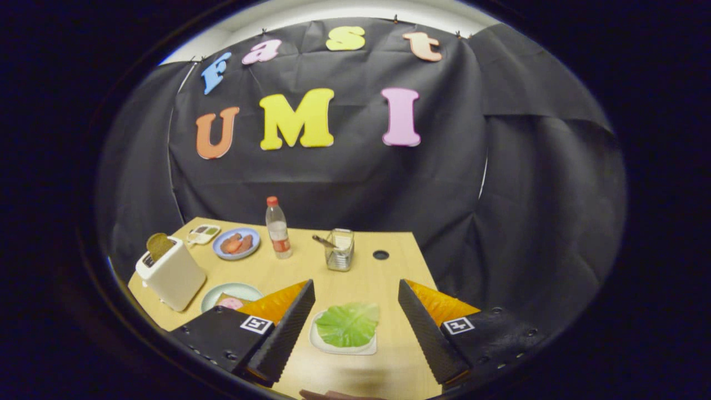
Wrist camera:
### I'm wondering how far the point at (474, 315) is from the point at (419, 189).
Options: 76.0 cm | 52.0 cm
76.0 cm

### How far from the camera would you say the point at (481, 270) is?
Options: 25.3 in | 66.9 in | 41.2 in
25.3 in

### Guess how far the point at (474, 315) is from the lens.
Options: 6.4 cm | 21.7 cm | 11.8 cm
6.4 cm

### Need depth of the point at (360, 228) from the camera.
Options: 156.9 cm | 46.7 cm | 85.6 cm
85.6 cm

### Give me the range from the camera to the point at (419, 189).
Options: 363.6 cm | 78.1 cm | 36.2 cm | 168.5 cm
78.1 cm

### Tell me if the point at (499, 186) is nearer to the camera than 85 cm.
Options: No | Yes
Yes

